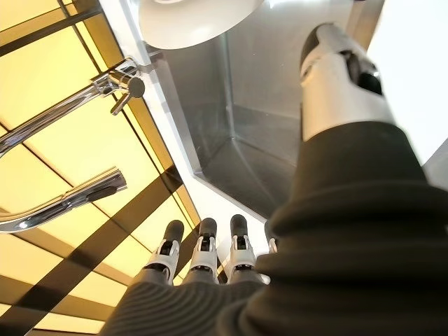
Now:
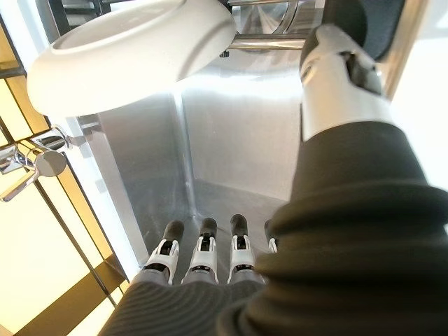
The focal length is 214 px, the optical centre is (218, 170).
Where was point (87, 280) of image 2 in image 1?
[156, 182]
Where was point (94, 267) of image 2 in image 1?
[160, 173]
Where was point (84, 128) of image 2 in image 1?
[150, 56]
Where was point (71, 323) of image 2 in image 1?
[150, 208]
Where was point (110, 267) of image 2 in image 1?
[170, 176]
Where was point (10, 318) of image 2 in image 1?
[112, 202]
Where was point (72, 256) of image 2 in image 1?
[144, 164]
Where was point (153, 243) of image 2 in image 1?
[203, 158]
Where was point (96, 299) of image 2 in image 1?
[163, 196]
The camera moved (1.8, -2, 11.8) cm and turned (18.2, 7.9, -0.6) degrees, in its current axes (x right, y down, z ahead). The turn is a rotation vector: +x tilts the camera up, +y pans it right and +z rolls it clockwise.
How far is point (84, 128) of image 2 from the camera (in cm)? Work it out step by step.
In image 1: (150, 56)
Lens distortion: small
With the camera's turn undone = (150, 56) rotated by (-18.2, -7.9, 0.6) degrees = (126, 129)
Shift in x = 126 − 84 = 42 px
Pixels from centre = 126 − 218 = -92 px
Depth = (focal length × move right − pixels from centre × move ahead) / shift = (214 × 1.8 − (-92) × 11.8) / 42 = (385.2 − (-1085.6)) / 42 = 1470.8 / 42 = 35.0 cm
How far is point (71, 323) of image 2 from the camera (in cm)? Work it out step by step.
In image 1: (150, 208)
Lens distortion: small
With the camera's turn undone = (150, 208) rotated by (-18.2, -7.9, 0.6) degrees = (104, 289)
Shift in y = 289 − 323 = -34 px
Pixels from centre = 289 − 170 = 119 px
Depth = (focal length × move down − pixels from centre × move ahead) / shift = (214 × (-2) − 119 × 11.8) / (-34) = (-428 − 1404.2) / (-34) = -1832.2 / (-34) = 53.9 cm
